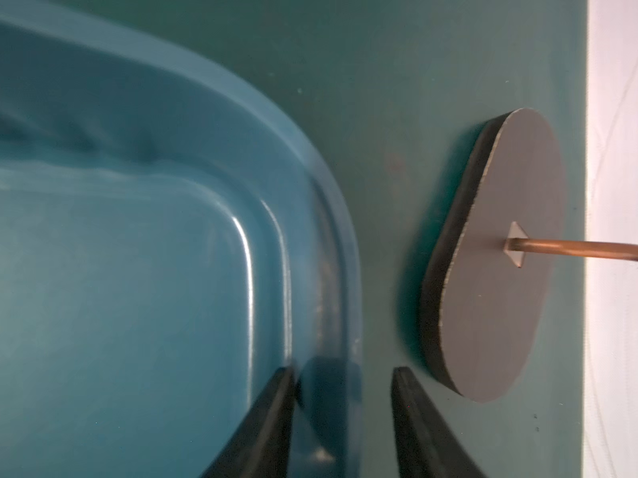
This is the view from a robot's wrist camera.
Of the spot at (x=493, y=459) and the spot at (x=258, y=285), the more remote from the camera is the spot at (x=493, y=459).
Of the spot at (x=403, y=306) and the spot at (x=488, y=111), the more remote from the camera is the spot at (x=488, y=111).
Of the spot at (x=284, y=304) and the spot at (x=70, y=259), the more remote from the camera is the spot at (x=284, y=304).
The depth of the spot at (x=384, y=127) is 17 cm.
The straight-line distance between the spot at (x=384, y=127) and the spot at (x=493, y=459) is 28 cm.
